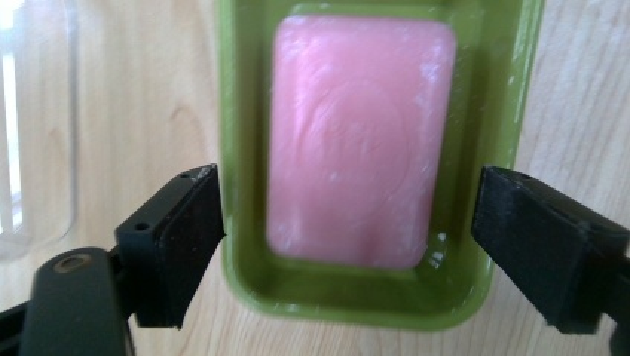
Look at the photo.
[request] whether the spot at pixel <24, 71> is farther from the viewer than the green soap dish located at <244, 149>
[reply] yes
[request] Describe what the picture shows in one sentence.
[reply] A pink bar of soap sits in a green dish on a light wooden surface, with black gripper fingers on either side and part of a clear plastic item at the left edge.
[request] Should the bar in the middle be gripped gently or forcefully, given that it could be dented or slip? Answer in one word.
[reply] Gently
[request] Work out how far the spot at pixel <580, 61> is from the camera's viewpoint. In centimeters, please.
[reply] Roughly 11.9cm from the viewpoint.
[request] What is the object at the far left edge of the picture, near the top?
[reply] It is a clear, see-through item with a rounded corner, perhaps a plastic lid or container.
